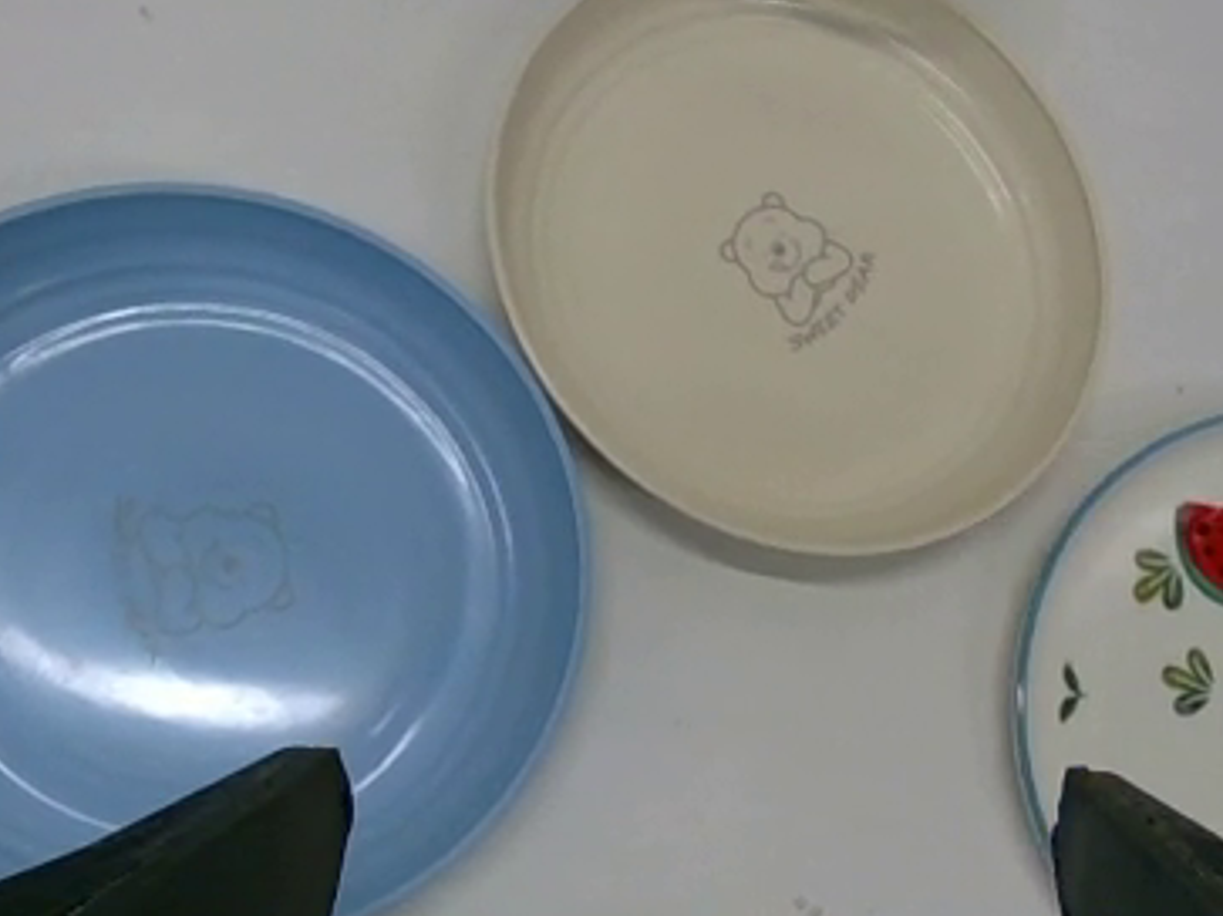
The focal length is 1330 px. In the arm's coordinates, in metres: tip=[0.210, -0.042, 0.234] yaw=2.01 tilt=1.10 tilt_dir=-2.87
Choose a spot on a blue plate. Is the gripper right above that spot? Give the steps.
Blue plate: pixel (163, 486)
Spot straight below the gripper: (475, 846)
Offset right in the picture ≈ -0.084 m
Offset up in the picture ≈ 0.092 m
Picture right, in the arm's axes = (cos(yaw), sin(yaw)) = (cos(2.01), sin(2.01)) = (-0.425, 0.905)
Picture up, in the arm's axes = (-sin(yaw), cos(yaw)) = (-0.905, -0.425)
Move = offset right * picture right + offset up * picture up = -0.084 * (-0.425, 0.905) + 0.092 * (-0.905, -0.425) = (-0.048, -0.115) m
Target = tip + move = (0.210, -0.042) + (-0.048, -0.115) = (0.162, -0.157) m
Distance to move = sqrt((-0.048)^2 + (-0.115)^2) = 0.125 m
Lined up (within 0.02 m)? 0.125 >= 0.02, so no
